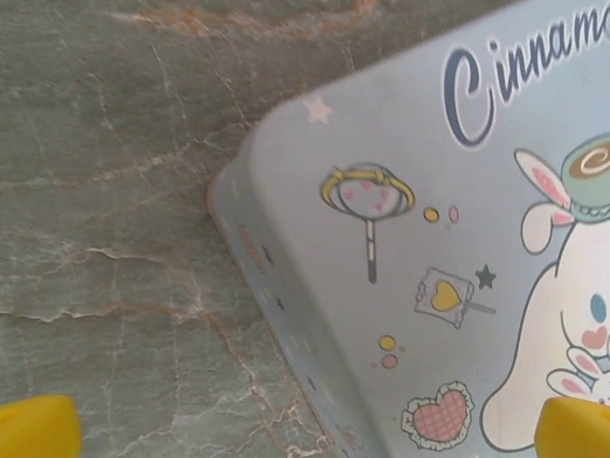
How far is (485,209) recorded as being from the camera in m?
0.111

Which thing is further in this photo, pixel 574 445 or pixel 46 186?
pixel 46 186

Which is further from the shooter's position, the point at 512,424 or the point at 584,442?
the point at 512,424

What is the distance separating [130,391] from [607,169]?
0.160m

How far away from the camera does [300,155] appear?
0.095 meters

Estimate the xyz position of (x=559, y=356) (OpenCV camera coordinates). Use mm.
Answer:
(66, 33, 118)

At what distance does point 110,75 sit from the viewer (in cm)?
15.4

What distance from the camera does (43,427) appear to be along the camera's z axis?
0.266 feet

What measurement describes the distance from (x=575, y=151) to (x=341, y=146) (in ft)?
0.224

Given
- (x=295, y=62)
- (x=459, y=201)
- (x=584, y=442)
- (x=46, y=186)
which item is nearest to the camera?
(x=584, y=442)

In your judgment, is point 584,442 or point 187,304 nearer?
point 584,442

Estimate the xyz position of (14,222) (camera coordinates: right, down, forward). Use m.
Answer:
(-0.091, -0.002, 0.142)

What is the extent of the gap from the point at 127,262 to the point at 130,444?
6.1 centimetres

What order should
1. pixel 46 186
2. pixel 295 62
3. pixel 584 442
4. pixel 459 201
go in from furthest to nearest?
1. pixel 295 62
2. pixel 46 186
3. pixel 459 201
4. pixel 584 442

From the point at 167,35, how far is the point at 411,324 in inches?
5.03

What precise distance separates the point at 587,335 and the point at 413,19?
5.60 inches

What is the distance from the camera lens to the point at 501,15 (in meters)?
0.115

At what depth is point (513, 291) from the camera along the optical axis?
0.371 ft

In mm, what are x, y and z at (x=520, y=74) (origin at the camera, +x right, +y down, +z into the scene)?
(54, -39, 117)

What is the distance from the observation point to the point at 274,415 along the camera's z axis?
16.8 cm

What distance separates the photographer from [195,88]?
16.3 cm

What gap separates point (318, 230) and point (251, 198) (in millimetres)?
15

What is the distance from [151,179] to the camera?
0.157 meters
